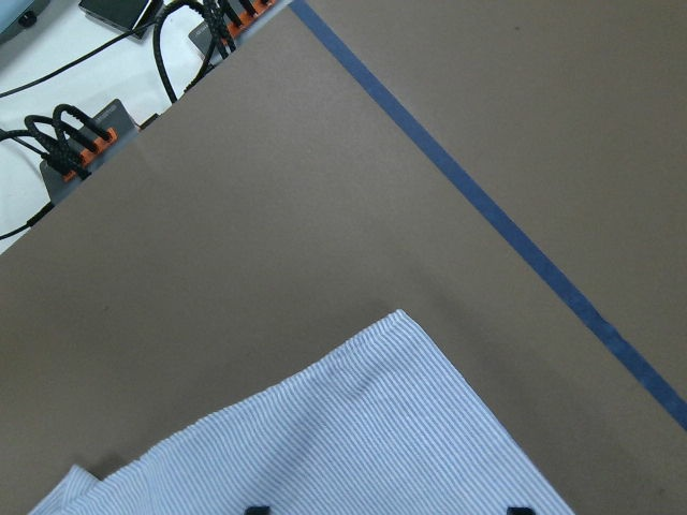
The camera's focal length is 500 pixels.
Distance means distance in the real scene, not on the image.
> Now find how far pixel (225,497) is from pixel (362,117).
Approximately 22.8 cm
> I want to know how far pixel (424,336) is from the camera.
Approximately 26.1 cm
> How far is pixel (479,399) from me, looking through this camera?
Approximately 25.2 cm
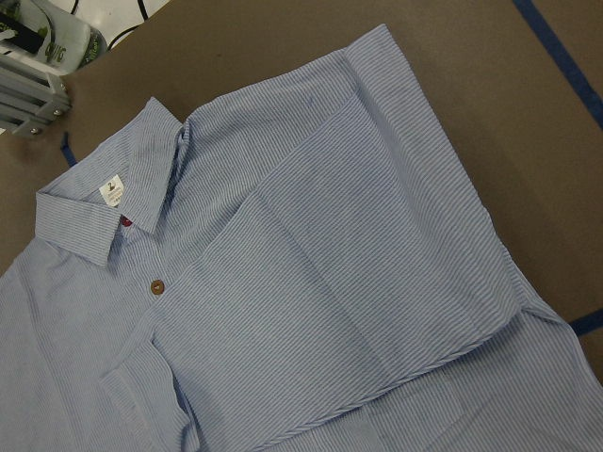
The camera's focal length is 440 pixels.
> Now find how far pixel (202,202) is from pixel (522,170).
Approximately 25.1 cm
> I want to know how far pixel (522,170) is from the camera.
Approximately 29.4 cm
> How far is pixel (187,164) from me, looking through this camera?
Approximately 38.6 cm
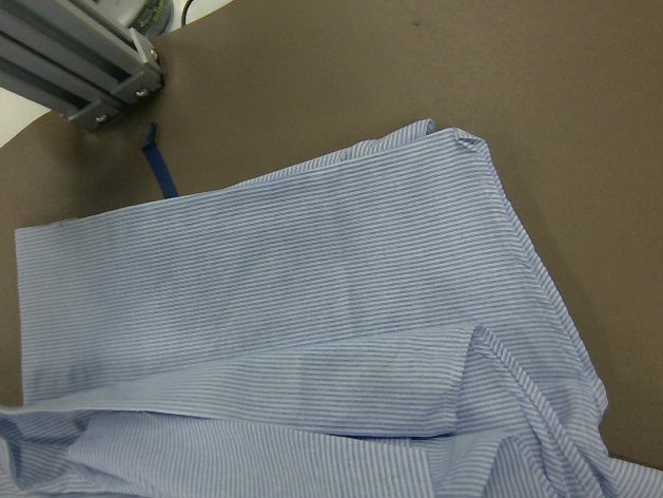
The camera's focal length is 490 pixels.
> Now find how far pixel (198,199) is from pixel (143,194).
Approximately 4.7 cm
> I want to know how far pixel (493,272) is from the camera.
Approximately 25.9 cm
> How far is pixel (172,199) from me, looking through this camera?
Approximately 30.4 cm
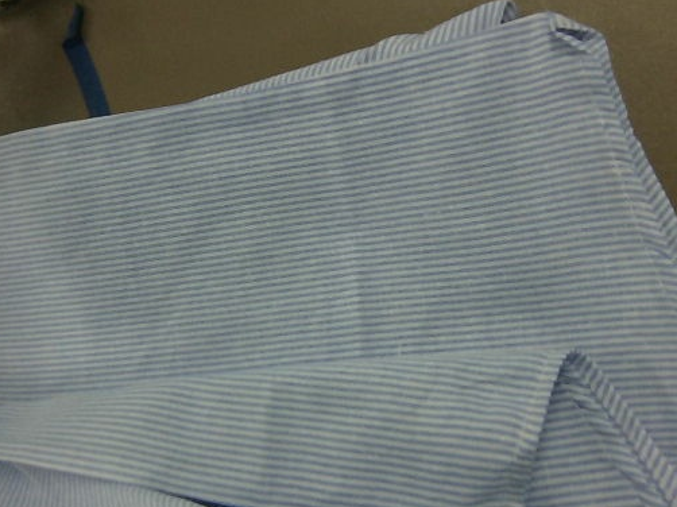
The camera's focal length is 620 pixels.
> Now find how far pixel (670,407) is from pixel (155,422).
Approximately 16.9 cm
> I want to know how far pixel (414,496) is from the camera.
Approximately 19.7 cm
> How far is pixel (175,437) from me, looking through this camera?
Approximately 22.1 cm
